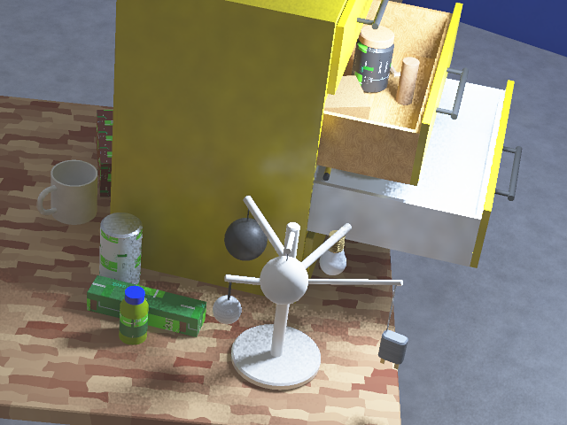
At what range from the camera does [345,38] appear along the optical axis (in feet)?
6.17

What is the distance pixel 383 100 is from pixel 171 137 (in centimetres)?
37.8

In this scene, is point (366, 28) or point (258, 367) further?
point (366, 28)

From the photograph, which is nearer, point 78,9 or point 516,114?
point 516,114

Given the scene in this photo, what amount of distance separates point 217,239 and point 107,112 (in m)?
0.44

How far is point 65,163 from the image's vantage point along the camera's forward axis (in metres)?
2.23

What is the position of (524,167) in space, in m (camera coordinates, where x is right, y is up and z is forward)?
(0.790, 0.146, 4.235)

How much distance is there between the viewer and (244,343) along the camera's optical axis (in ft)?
6.58

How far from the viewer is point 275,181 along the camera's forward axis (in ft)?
6.52

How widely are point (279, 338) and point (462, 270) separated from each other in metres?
1.87

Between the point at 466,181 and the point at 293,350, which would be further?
the point at 466,181

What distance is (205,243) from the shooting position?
6.850ft

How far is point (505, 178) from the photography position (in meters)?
4.17

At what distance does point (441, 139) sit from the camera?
7.549 ft

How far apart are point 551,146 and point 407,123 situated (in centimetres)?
237.4

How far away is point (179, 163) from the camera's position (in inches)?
79.11

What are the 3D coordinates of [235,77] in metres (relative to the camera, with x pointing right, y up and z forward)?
(-0.071, 0.198, 1.898)
